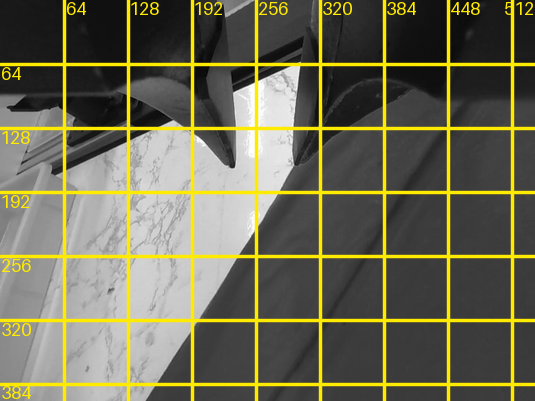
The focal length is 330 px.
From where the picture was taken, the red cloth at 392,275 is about 22.0 cm away.
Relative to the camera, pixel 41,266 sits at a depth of 45.2 cm.
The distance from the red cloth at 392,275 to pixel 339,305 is 4.2 cm.
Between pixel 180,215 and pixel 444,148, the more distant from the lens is pixel 180,215.
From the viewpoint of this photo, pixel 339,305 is 23.1 cm away.
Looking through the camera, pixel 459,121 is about 23.7 cm away.
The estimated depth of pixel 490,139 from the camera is 22.0 cm.
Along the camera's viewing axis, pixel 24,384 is 40.1 cm out.
